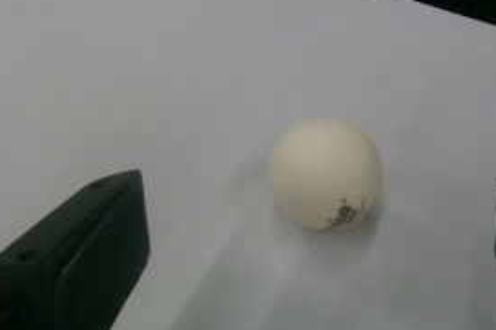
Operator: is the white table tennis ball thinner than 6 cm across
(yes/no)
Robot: yes
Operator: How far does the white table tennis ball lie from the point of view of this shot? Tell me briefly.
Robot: Close to 12.4 cm.
